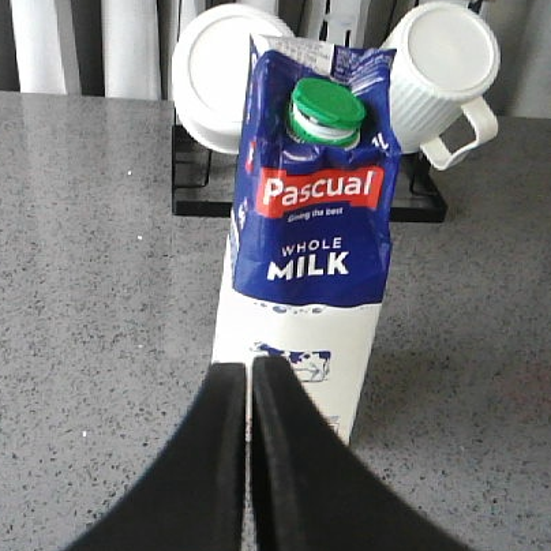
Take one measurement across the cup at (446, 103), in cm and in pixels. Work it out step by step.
Physical size: about 11.8 cm
Endpoints: (434, 1), (454, 164)
Size in pixels = sqrt((454 - 434)^2 + (164 - 1)^2) = 164 px
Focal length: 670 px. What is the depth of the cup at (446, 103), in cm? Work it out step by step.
Depth = focal length * physical size / size in pixels = 670 * 11.8 / 164 = 48.2 cm
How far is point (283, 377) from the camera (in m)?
0.103
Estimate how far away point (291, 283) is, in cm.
27.8
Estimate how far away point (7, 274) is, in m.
0.446
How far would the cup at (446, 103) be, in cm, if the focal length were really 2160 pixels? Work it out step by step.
Depth = focal length * physical size / size in pixels = 2160 * 11.8 / 164 = 155.4 cm
